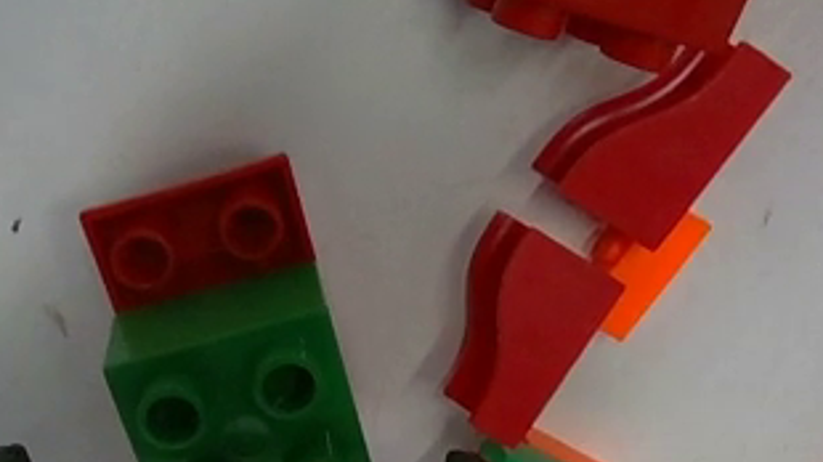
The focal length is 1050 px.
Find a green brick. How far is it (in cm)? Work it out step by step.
Pixel: (226, 381)
Edges: (139, 456), (351, 397)
Apparent size = √((351 - 139)² + (456 - 397)²) = 220 px
Actual size ≈ 3.1 cm
Distance from the camera = focal length · actual size / apparent size = 1050 · 3.1 / 220 = 14.8 cm
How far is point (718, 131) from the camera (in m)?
0.154
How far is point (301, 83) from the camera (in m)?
0.162
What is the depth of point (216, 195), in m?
0.151
